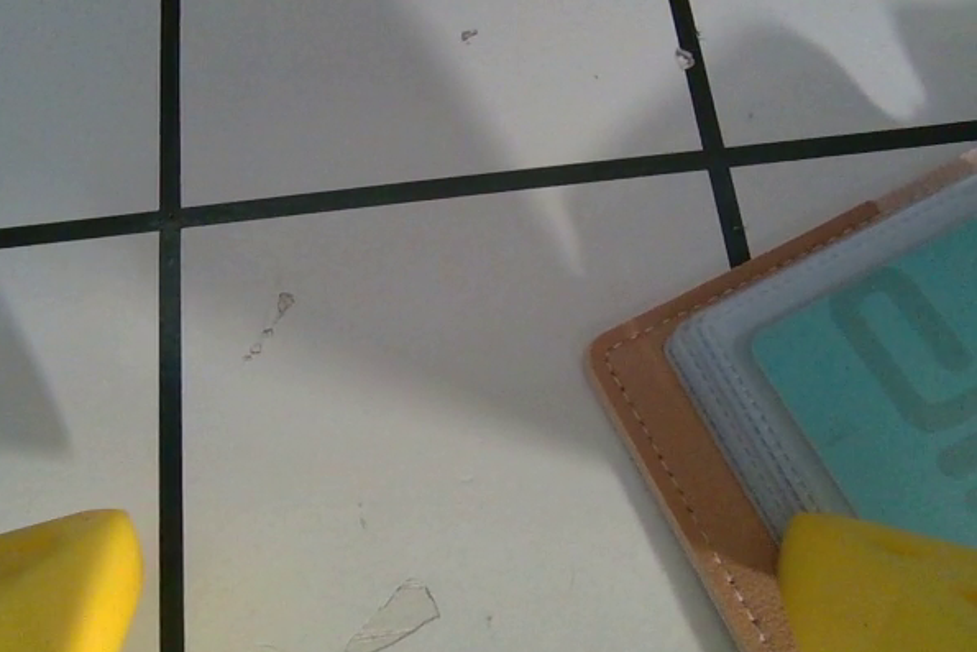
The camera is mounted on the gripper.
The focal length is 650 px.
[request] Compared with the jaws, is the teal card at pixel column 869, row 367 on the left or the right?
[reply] The teal card at pixel column 869, row 367? right.
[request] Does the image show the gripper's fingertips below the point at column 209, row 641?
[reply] No.
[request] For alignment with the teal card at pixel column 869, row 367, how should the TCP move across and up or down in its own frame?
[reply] Go 0.062 metres right and 0.021 metres up.
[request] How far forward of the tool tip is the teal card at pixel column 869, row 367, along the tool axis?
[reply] Estimated 0.015 metres.
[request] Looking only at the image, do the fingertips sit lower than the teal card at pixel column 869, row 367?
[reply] Yes.
